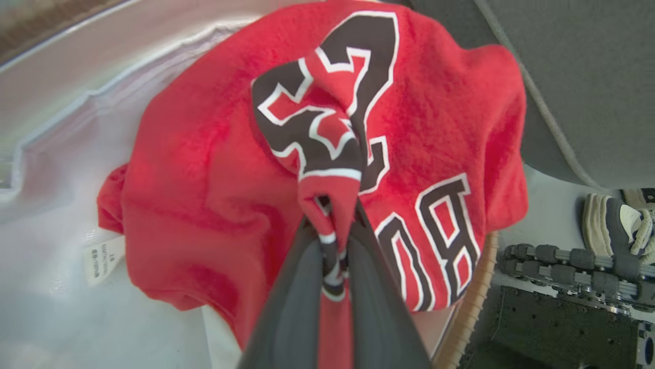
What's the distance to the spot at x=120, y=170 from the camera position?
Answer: 14.2cm
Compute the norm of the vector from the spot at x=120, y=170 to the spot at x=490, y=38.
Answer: 34.5cm
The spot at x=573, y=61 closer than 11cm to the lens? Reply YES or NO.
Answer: NO
